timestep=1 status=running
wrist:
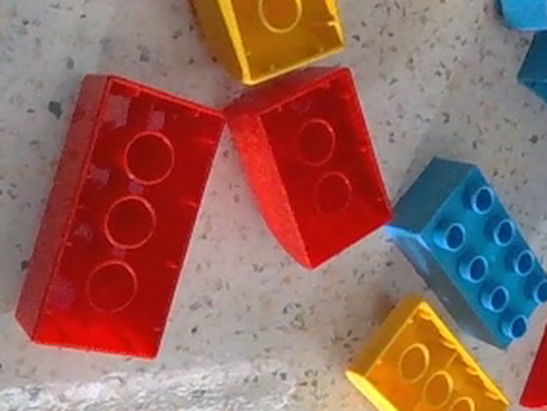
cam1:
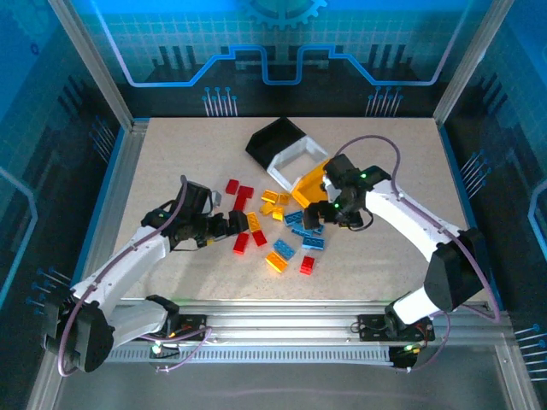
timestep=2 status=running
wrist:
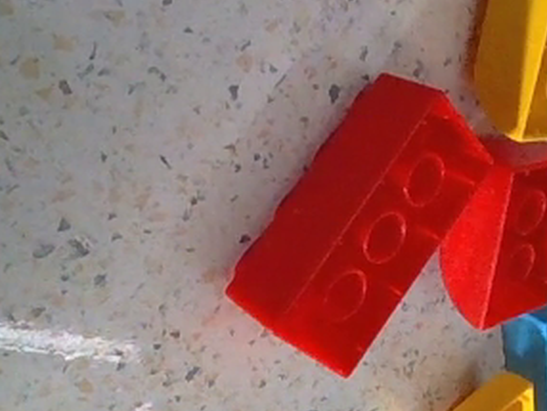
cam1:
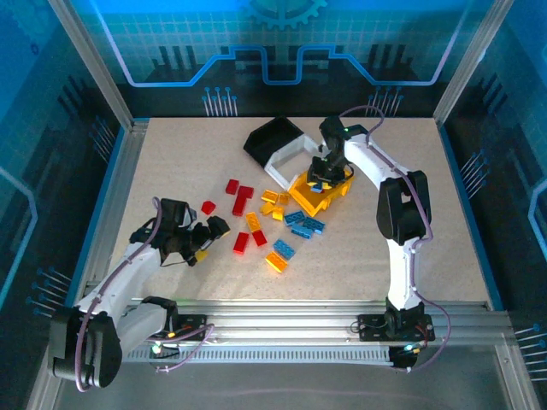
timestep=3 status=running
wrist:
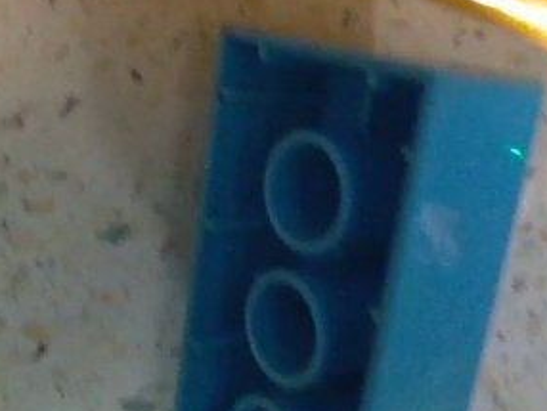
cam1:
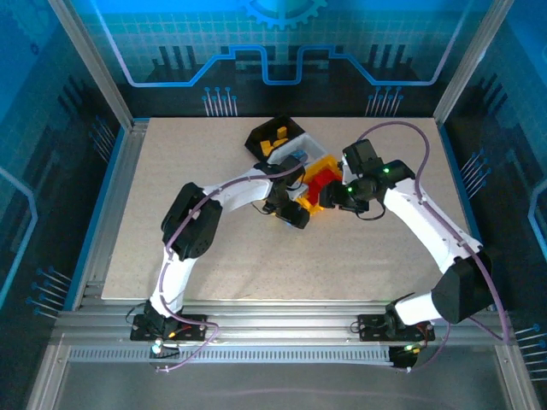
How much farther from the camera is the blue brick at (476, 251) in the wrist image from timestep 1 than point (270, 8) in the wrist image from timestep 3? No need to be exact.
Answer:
150 millimetres
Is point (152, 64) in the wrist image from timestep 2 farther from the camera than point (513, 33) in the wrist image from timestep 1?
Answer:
No
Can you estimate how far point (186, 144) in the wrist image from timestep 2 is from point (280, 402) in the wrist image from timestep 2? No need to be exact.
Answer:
About 83 millimetres
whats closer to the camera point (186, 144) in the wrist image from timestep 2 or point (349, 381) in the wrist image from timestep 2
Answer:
Point (186, 144) in the wrist image from timestep 2
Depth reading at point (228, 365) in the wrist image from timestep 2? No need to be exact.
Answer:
About 186 millimetres
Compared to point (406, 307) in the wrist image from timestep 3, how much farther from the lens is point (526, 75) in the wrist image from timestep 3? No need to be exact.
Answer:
About 33 millimetres
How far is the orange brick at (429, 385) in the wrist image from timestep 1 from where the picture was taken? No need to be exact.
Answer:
About 241 millimetres
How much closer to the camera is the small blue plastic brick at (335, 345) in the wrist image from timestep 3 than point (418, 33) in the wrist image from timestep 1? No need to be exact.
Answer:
162 millimetres
